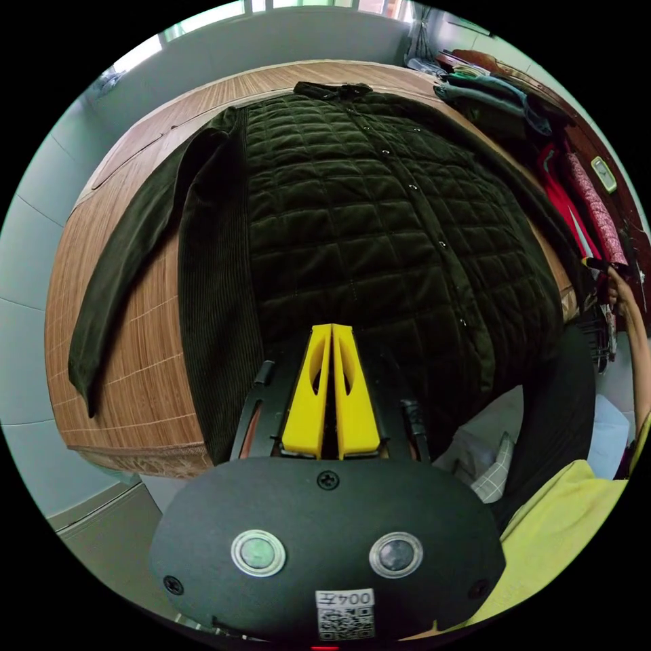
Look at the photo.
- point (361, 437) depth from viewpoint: 6.3 cm
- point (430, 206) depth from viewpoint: 18.5 cm
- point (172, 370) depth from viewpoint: 16.5 cm
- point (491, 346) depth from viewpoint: 16.9 cm
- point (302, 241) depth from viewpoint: 17.2 cm
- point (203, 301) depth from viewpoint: 15.7 cm
